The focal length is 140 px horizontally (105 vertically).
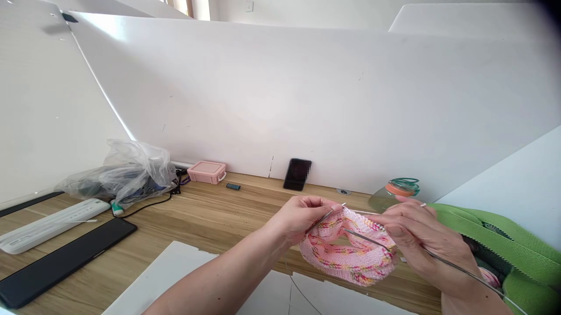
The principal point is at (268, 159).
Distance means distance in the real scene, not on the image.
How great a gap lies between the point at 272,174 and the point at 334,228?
0.40m

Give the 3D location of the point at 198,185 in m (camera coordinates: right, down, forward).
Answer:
(-0.261, 0.129, 0.519)

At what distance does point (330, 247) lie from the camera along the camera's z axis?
10.56 inches

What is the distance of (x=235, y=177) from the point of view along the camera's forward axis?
0.58m

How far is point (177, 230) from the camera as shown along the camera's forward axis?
13.92 inches

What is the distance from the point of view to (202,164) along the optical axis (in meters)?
0.54

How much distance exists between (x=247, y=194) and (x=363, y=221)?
37.0 cm

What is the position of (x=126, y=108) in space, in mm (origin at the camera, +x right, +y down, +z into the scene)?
(-602, -288, 591)

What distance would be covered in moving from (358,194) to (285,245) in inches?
19.85

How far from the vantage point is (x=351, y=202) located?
511 mm

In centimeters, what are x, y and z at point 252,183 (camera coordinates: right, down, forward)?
(-6.2, 12.9, 56.2)

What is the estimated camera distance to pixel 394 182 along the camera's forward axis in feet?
1.43

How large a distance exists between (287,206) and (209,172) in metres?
0.37

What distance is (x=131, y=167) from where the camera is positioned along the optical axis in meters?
0.44

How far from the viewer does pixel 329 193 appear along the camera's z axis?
0.54 metres

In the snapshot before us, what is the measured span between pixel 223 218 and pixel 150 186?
259mm

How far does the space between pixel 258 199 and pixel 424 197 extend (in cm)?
67.9

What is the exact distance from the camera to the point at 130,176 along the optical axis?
416 mm

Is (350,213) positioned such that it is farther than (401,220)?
Yes
